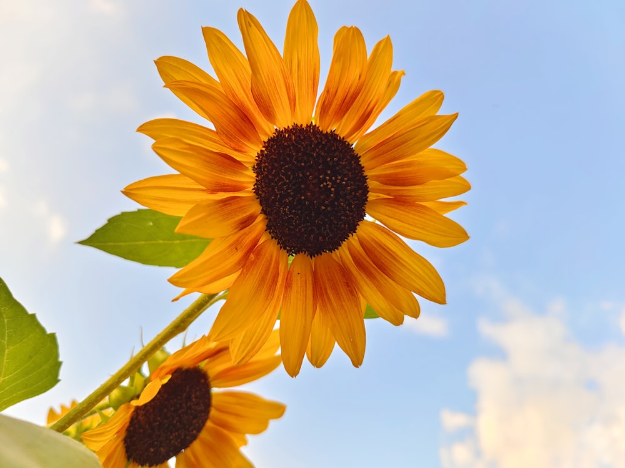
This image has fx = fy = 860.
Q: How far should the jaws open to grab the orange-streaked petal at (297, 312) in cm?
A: 1.4 cm.
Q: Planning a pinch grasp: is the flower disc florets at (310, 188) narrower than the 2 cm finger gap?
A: No.
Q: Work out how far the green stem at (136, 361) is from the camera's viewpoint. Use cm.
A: 34.9 cm.
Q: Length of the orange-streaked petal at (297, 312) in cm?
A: 5.4 cm.
